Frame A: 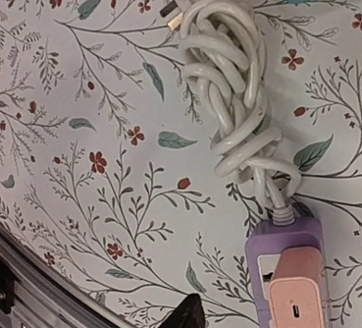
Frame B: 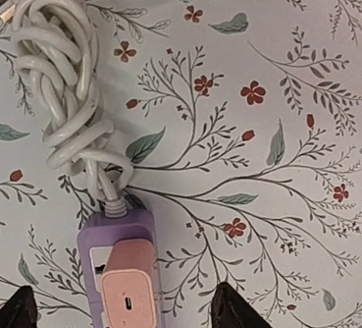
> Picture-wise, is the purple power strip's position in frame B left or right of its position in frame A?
left
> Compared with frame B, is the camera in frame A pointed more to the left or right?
left
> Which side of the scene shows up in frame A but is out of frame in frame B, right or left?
left
